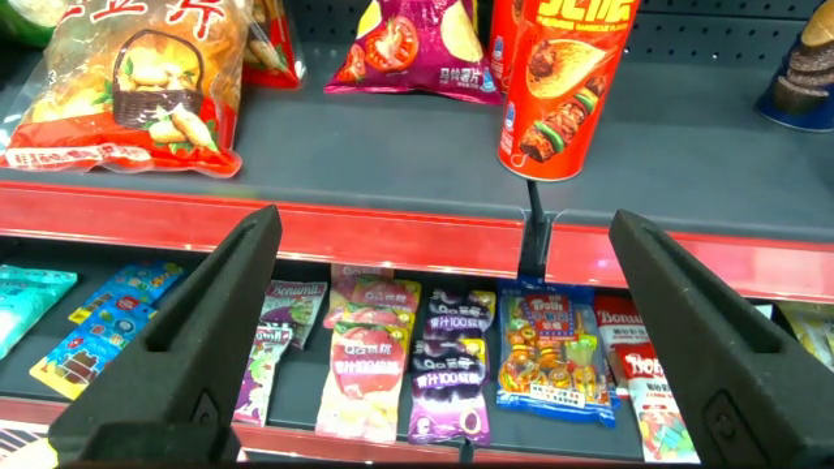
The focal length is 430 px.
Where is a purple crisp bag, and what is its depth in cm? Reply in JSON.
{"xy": [450, 364], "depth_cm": 64.9}
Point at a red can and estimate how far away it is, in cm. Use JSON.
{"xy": [571, 30], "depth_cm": 25.1}
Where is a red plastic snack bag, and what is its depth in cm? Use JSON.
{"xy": [132, 112], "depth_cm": 30.9}
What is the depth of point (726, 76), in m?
0.473
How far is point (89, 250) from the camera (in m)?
0.780
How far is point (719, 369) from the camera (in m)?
0.085
